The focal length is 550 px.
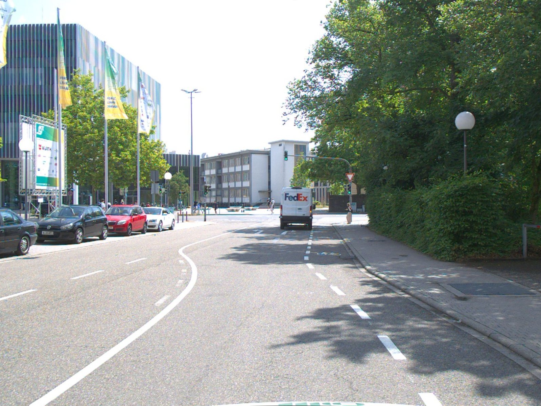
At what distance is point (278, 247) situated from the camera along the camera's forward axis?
19.4 metres

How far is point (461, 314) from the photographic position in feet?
24.3

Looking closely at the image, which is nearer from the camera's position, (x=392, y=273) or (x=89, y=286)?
(x=89, y=286)

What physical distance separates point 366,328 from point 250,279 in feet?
15.4

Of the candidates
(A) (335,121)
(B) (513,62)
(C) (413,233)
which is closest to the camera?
(B) (513,62)

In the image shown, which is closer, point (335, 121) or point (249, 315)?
point (249, 315)

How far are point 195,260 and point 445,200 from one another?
6.84m

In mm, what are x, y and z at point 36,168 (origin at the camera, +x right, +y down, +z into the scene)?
(-11020, -1520, 26190)

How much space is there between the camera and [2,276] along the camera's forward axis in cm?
1218

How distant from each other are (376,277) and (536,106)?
25.1 ft

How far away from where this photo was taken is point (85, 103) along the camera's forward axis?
46.9 meters

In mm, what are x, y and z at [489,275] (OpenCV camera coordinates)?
(4536, 1424, 11140)

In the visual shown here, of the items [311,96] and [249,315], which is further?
[311,96]

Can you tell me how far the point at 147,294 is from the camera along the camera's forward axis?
932 centimetres

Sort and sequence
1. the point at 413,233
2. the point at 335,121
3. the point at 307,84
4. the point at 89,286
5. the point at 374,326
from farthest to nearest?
1. the point at 307,84
2. the point at 335,121
3. the point at 413,233
4. the point at 89,286
5. the point at 374,326

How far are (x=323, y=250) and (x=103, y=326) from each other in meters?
12.1

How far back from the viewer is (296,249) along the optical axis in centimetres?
1870

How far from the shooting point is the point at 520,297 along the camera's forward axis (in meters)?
8.56

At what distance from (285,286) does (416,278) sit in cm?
269

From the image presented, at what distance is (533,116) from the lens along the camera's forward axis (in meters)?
15.1

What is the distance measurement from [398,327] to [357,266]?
6758mm

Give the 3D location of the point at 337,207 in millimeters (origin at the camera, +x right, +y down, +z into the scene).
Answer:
(9727, 590, 78937)

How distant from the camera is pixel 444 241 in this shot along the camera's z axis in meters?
14.3
